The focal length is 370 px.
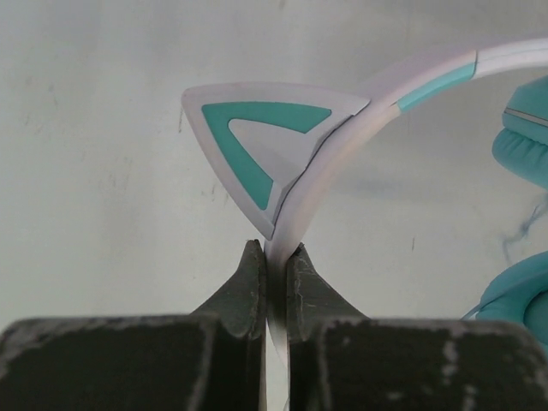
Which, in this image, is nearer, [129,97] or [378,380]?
[378,380]

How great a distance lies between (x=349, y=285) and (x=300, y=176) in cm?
24.7

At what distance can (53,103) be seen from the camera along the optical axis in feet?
1.098

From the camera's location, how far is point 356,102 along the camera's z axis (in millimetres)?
104

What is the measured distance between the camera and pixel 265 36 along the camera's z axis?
12.96 inches

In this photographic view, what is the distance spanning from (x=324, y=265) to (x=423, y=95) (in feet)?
0.824

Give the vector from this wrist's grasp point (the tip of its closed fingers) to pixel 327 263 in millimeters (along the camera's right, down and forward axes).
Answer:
(47, 35, 190)

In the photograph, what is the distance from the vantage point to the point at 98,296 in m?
0.344

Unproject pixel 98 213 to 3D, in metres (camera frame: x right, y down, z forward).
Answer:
(-0.160, 0.007, 0.340)

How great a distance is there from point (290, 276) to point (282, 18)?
0.291 metres

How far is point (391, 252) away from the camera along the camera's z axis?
33.8 centimetres

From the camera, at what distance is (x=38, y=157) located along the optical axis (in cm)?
33.8

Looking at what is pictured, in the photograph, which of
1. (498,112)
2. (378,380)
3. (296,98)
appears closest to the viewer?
(378,380)

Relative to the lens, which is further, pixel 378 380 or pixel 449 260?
pixel 449 260

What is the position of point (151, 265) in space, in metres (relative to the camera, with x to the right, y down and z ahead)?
(-0.113, 0.055, 0.342)

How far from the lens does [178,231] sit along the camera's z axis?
0.340 m

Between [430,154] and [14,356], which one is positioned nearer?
[14,356]

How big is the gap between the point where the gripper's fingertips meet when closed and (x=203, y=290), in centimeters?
21.4

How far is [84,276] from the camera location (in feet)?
1.127

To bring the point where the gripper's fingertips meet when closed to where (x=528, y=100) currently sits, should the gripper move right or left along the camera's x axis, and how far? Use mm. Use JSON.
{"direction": "right", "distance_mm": 83}

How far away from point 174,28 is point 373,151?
0.211m

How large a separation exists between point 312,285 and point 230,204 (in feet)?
0.814

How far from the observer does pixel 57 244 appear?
1.122 ft

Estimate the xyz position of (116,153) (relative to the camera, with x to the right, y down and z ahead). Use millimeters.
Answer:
(-143, -47, 337)

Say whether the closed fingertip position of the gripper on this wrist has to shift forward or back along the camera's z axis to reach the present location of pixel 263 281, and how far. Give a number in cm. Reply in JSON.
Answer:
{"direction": "back", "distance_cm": 4.7}

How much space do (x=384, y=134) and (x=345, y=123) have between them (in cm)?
24.1

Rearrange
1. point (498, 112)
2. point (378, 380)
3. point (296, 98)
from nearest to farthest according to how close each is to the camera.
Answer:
point (378, 380) → point (296, 98) → point (498, 112)
